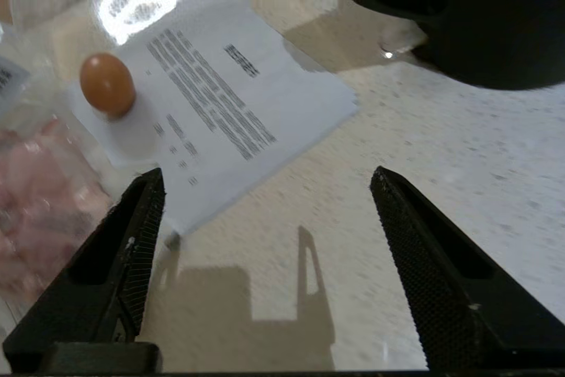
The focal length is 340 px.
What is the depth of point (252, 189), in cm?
23.6
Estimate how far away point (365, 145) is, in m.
0.225
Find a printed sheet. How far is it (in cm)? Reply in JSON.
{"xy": [238, 99], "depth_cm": 26.0}
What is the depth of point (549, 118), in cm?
20.2
